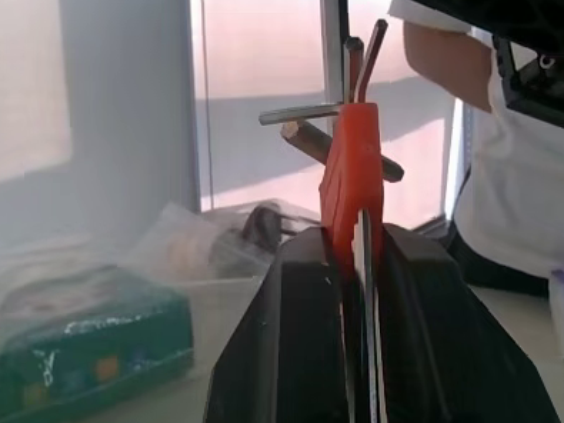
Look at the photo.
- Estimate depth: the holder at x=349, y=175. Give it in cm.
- Close to 9.1 centimeters.
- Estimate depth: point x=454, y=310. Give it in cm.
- The depth is 7.1 centimeters.
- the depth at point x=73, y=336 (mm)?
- Close to 414 millimeters.
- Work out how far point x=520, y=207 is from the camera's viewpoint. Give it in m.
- I'd estimate 0.644 meters.
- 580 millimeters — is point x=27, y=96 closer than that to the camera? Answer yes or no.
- no
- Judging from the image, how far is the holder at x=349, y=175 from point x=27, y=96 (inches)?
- I get 32.9 inches.
